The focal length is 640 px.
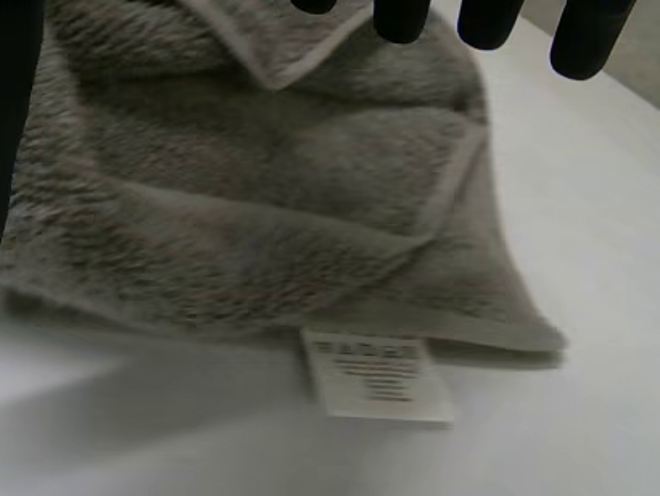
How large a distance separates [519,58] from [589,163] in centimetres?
16.0

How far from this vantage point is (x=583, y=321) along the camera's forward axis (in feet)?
1.023

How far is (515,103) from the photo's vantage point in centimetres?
46.7

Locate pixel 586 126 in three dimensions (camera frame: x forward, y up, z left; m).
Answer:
(0.481, 0.091, -0.191)

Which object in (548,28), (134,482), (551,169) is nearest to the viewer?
(134,482)

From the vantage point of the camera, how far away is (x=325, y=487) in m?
0.206

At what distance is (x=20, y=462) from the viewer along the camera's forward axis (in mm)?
178

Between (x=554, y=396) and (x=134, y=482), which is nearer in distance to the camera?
(x=134, y=482)

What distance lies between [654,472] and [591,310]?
0.086 metres

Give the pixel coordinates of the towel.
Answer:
[251,186]

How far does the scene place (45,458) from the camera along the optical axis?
7.13 inches

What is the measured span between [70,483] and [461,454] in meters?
0.134

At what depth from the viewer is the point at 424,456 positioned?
0.227m

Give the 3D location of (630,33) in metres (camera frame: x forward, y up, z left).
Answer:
(0.618, 0.206, -0.286)

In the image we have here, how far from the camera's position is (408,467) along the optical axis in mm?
222

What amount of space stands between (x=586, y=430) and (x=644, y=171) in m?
0.262

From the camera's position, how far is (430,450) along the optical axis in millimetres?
230

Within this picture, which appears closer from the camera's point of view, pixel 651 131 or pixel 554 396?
pixel 554 396
